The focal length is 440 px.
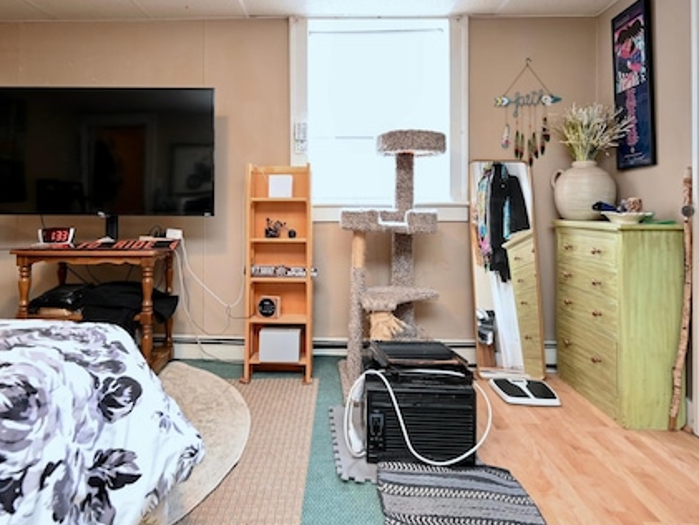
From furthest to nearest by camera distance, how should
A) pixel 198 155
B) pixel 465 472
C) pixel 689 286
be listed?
pixel 198 155 → pixel 689 286 → pixel 465 472

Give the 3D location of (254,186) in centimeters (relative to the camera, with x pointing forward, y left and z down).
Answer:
(261, 58, -46)

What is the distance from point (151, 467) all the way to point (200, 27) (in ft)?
8.70

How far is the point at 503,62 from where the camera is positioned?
277cm

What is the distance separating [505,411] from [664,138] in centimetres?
154

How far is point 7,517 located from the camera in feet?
1.99

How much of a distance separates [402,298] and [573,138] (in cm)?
135

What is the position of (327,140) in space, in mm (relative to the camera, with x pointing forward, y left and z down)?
(2799, 150, -790)

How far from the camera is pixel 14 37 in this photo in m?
2.60

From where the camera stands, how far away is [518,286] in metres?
2.68

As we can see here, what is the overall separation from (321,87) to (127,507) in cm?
254

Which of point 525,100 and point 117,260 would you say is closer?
point 117,260

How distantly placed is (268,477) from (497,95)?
2479 mm

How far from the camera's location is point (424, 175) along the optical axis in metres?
2.85

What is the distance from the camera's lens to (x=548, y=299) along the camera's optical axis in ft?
9.30

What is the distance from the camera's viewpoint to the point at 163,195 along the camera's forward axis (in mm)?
2462

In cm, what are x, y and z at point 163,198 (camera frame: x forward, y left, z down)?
(246, 109, -37)

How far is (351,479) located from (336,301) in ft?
4.44

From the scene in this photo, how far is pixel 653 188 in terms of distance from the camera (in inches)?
92.0

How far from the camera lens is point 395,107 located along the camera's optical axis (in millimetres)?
2828

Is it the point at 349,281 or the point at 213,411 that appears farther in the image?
the point at 349,281

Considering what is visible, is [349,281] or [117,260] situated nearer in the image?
[117,260]

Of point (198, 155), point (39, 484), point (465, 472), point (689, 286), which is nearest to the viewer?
point (39, 484)
